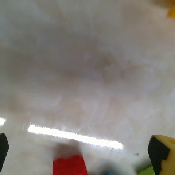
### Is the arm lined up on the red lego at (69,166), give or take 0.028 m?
nope

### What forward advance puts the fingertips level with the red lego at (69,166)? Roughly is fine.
about 0.02 m

